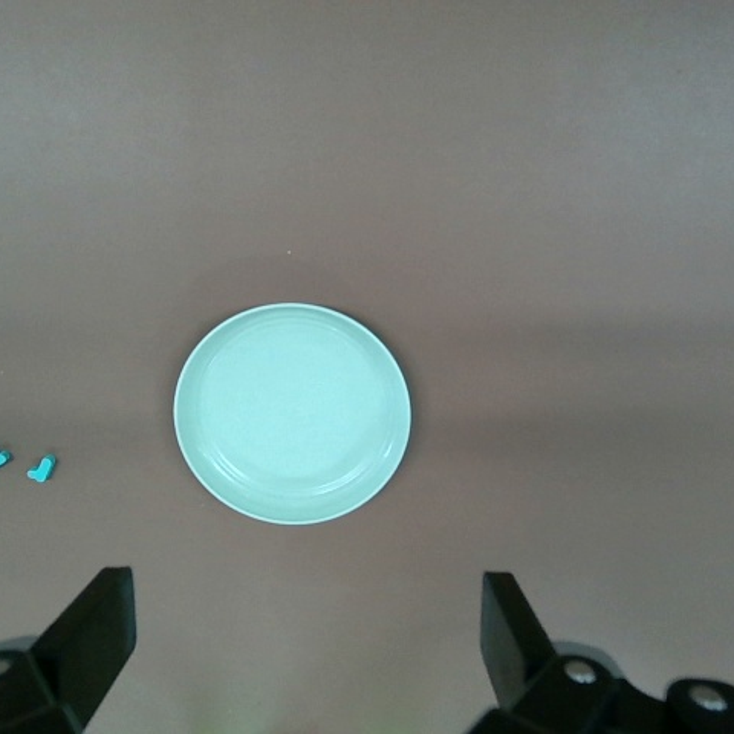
(1) what's the side-to-side gap from the fingers to the blue plate seen at column 292, row 398
Give it in inches.
Solution: Probably 1.5 inches left.
(2) camera to the blue plate seen at column 292, row 398 distance pls
Give it in inches.
Solution: Estimated at 20.2 inches.
